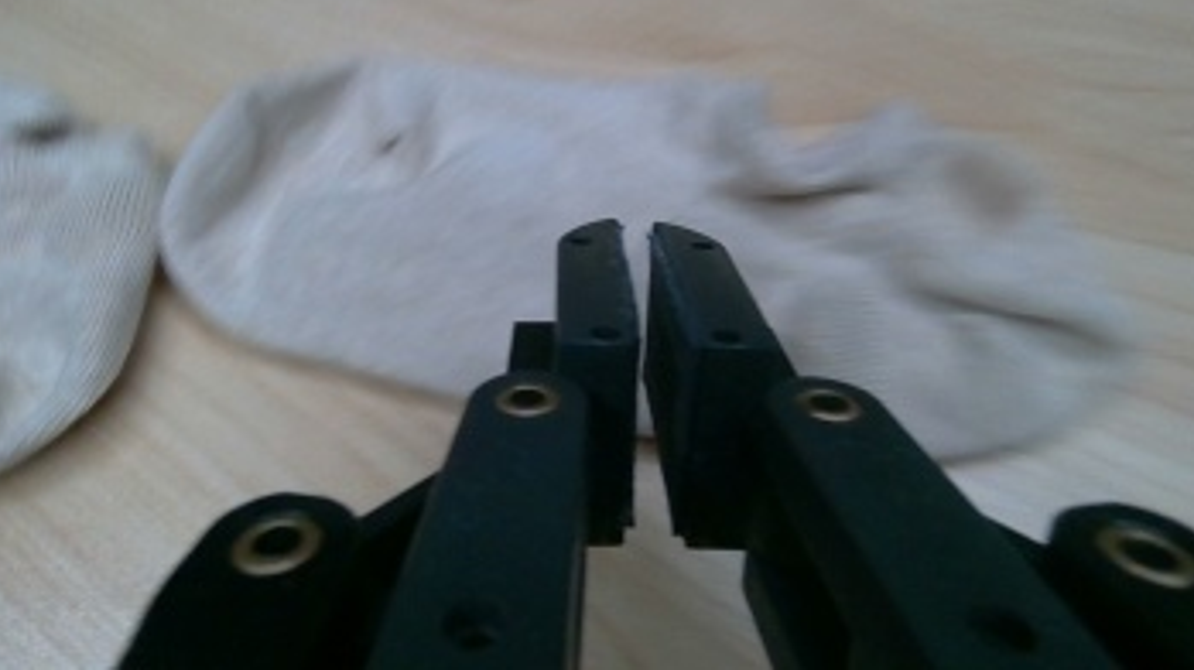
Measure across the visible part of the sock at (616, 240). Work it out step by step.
Real size ≈ 18.2 cm
Opposite edges: (172, 184), (1116, 304)
Size in pixels = √((1116 − 172)² + (304 − 184)²) = 952 px
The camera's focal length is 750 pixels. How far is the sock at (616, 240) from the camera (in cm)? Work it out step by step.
Distance = focal length × real size ÷ size in pixels = 750 × 18.2 ÷ 952 = 14.3 cm
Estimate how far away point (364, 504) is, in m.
0.122
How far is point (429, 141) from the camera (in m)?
0.162
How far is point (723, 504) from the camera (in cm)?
7.7
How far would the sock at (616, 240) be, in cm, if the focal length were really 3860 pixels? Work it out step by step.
Distance = focal length × real size ÷ size in pixels = 3860 × 18.2 ÷ 952 = 73.8 cm
